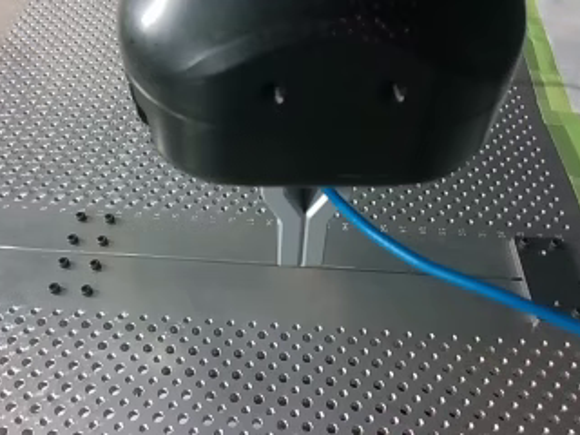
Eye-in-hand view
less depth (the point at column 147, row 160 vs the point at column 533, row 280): The point at column 533, row 280.
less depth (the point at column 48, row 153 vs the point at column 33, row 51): The point at column 48, row 153.
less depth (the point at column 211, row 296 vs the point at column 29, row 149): The point at column 211, row 296.
